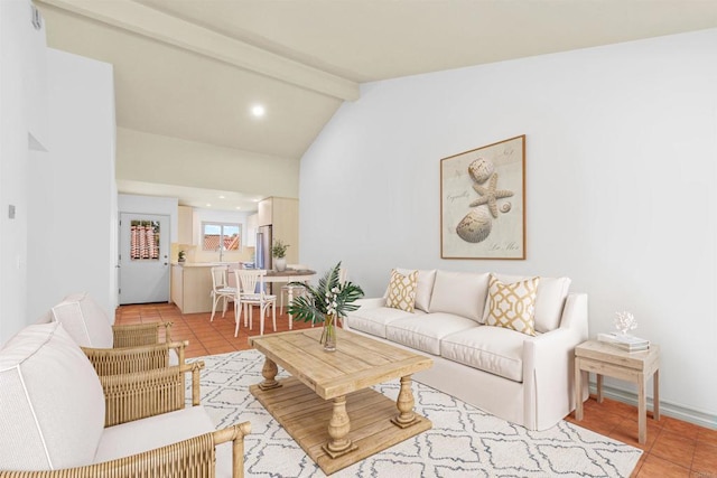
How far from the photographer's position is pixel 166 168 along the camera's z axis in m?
5.97

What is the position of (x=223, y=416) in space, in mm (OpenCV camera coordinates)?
(-954, 1259, 2479)

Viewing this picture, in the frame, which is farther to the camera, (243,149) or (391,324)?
(243,149)

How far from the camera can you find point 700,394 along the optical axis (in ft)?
7.86

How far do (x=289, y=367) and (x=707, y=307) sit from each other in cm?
283

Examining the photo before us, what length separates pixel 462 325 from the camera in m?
3.15

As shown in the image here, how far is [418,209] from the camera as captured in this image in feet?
14.9

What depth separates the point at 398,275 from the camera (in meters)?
4.13

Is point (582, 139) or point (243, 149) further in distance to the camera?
point (243, 149)

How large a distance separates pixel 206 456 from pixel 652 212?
320 centimetres

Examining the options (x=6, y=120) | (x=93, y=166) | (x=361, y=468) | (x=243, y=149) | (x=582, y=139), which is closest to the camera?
(x=361, y=468)

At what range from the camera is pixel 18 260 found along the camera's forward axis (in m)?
2.77

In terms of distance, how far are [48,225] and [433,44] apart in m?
4.46

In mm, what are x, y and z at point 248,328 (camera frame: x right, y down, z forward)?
(-1613, 1310, 5125)

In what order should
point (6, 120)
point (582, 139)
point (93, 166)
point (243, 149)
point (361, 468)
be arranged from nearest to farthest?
point (361, 468)
point (6, 120)
point (582, 139)
point (93, 166)
point (243, 149)

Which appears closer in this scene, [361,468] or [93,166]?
[361,468]

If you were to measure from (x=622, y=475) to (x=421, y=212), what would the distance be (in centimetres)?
314

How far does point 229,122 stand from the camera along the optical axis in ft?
19.2

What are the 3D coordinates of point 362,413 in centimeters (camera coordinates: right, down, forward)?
(3, 120, 241)

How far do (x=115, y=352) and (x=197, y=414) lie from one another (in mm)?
663

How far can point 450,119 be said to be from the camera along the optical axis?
13.6ft

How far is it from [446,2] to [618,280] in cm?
259

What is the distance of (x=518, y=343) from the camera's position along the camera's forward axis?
2.52 m
